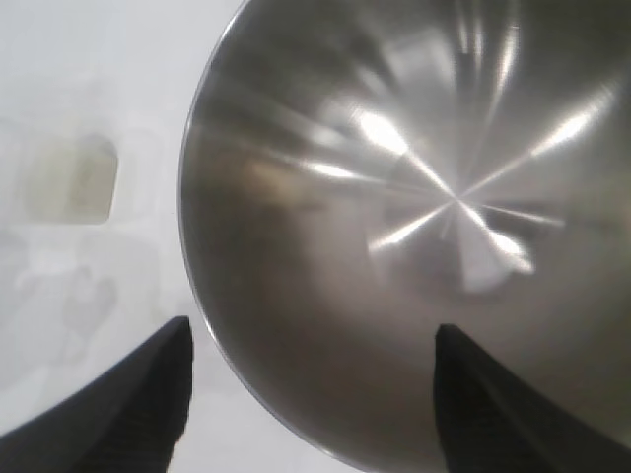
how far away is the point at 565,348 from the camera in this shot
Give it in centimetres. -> The point at 565,348 lies at roughly 24.8 centimetres from the camera.
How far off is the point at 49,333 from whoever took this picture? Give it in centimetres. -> Seen from the camera, the point at 49,333 lies at a depth of 34.5 centimetres.
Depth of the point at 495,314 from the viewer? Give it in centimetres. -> From the lens, the point at 495,314 is about 26.5 centimetres away.
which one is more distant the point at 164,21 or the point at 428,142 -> Between the point at 164,21 and the point at 428,142, the greater distance from the camera belongs to the point at 164,21.
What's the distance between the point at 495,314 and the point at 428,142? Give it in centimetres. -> The distance from the point at 495,314 to the point at 428,142 is 10.2 centimetres.
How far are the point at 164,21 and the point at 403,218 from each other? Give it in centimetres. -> The Euclidean distance from the point at 164,21 to the point at 403,218 measures 22.9 centimetres.
